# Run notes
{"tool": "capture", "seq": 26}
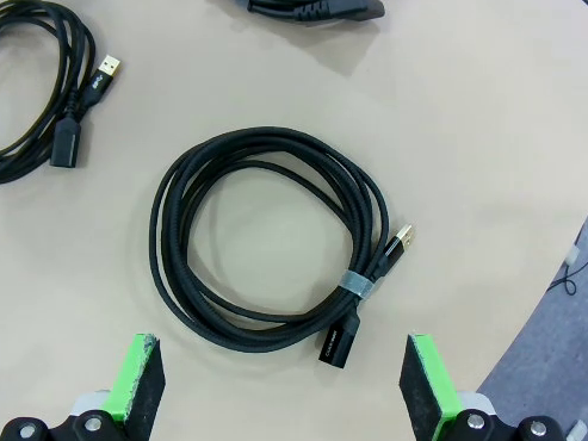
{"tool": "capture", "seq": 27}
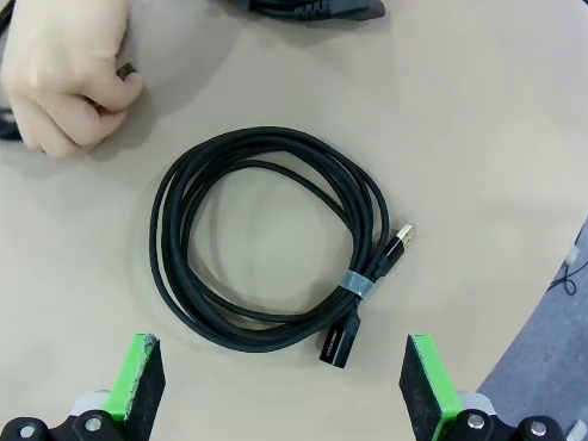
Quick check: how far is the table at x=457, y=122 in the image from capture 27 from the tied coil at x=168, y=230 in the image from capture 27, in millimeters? Measured point to point, the table at x=457, y=122 in the image from capture 27 and the tied coil at x=168, y=230 in the image from capture 27 are 197 mm apart.
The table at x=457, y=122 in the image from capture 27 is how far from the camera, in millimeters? The camera is separated from the table at x=457, y=122 in the image from capture 27 by 270 mm.
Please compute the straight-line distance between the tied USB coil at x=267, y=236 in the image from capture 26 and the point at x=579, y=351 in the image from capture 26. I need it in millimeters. Straight-line distance, the tied USB coil at x=267, y=236 in the image from capture 26 to the point at x=579, y=351 in the image from capture 26: 1291 mm.
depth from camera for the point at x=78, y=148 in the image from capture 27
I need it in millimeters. The point at x=78, y=148 in the image from capture 27 has a depth from the camera of 242 mm.
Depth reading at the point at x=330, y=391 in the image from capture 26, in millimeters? Measured from the camera, the point at x=330, y=391 in the image from capture 26 is 248 mm away.
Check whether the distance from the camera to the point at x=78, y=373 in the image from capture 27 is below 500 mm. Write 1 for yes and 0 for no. 1
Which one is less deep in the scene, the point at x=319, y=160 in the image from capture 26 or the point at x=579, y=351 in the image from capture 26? The nearer to the camera, of the point at x=319, y=160 in the image from capture 26 and the point at x=579, y=351 in the image from capture 26, is the point at x=319, y=160 in the image from capture 26.
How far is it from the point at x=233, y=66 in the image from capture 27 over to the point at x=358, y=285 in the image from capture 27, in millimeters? A straight line from the point at x=233, y=66 in the image from capture 27 to the point at x=358, y=285 in the image from capture 27 would be 164 mm long.
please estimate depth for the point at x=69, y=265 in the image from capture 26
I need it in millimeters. The camera is separated from the point at x=69, y=265 in the image from capture 26 by 258 mm.
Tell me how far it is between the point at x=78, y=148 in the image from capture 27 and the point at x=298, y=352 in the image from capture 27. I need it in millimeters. The distance of the point at x=78, y=148 in the image from capture 27 from the point at x=298, y=352 in the image from capture 27 is about 186 mm.
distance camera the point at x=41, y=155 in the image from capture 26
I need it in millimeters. Seen from the camera, the point at x=41, y=155 in the image from capture 26 lies at a depth of 260 mm.
